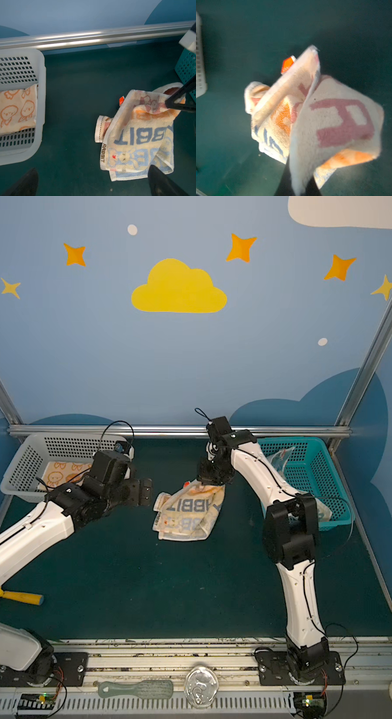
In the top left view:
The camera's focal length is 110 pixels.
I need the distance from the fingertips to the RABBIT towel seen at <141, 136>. 209mm
